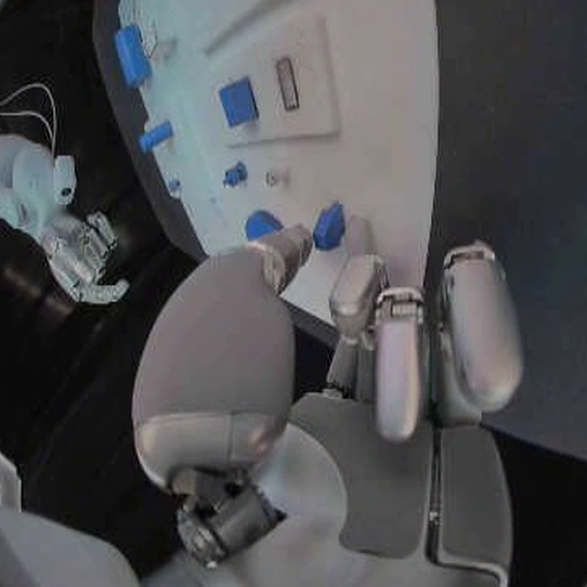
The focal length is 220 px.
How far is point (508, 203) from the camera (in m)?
0.086
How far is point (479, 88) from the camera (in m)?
0.067
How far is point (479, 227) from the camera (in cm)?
10.4
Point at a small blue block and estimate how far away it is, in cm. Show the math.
Position in the image: (239, 102)
Endpoints: (232, 84), (245, 122)
Span in the image = √((245 − 232)² + (122 − 84)²) = 40 px
True span ≈ 2.3 cm
Distance = focal length × true span / span in the image = 220 × 2.3 / 40 = 12.6 cm
